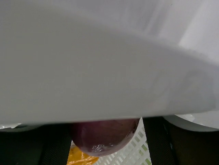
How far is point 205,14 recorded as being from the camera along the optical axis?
15.1 cm

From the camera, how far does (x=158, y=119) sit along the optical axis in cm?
9.3

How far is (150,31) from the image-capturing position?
136 millimetres

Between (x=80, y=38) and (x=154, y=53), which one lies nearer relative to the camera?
(x=80, y=38)

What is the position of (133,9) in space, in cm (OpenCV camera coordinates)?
(2.1, -6.2, 11.6)

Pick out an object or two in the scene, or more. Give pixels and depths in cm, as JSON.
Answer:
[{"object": "purple onion", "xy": [104, 135], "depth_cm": 9.0}]

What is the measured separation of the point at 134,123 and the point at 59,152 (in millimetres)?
57

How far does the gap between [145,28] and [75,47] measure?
0.07m

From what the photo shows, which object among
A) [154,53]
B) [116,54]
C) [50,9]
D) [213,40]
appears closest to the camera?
[50,9]

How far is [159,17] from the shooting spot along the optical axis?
13.1cm

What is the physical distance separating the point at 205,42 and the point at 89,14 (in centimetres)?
17.0

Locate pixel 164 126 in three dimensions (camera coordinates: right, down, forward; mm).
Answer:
(35, 28, 84)

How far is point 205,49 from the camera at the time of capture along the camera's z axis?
0.20 metres

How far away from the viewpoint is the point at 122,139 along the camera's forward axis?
93 mm

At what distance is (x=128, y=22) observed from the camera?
122mm

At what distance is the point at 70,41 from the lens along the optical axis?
4.29 inches

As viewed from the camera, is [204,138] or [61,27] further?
[61,27]

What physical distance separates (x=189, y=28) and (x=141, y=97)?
0.321ft
